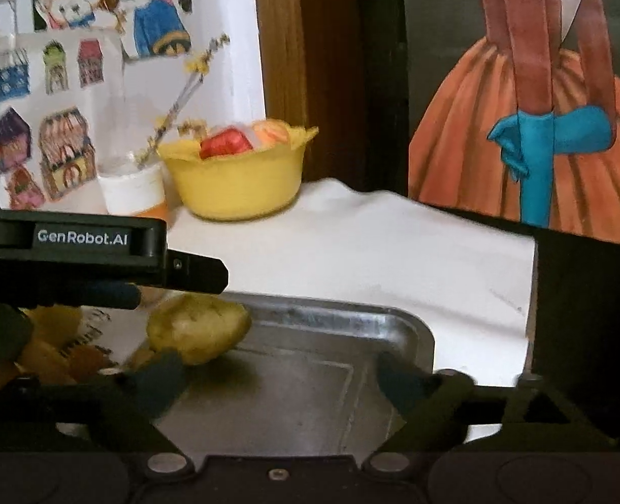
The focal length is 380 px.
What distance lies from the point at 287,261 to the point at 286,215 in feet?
0.409

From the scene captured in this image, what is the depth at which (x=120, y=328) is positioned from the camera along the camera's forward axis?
29.7cm

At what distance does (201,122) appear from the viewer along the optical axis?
1.482 feet

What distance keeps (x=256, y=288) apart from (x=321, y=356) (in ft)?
0.381

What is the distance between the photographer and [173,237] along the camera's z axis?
458mm

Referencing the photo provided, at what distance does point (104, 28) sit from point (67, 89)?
0.098 m

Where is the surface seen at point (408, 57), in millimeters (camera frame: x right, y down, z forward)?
(193, -370, 643)

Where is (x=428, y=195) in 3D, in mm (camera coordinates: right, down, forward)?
(247, -116, 758)

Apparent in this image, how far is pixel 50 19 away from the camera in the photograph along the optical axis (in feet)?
1.005

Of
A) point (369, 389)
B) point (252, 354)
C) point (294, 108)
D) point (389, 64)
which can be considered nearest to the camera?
point (369, 389)

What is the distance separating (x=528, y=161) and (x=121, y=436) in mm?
747

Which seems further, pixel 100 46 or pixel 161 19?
pixel 161 19

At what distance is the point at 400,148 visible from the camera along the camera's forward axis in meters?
0.739

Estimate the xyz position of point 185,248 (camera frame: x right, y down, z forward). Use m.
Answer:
(-0.146, -0.005, 0.430)

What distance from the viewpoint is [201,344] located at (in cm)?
23.8

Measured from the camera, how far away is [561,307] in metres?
0.694

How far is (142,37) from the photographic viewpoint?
429 millimetres

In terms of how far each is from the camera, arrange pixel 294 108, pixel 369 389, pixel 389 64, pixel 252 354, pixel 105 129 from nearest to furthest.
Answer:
pixel 369 389 → pixel 252 354 → pixel 105 129 → pixel 294 108 → pixel 389 64

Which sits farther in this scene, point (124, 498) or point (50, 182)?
point (50, 182)

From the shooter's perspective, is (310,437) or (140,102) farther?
(140,102)

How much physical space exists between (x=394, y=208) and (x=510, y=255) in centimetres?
17.6

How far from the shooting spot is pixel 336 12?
0.576 m

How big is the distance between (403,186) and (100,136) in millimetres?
584
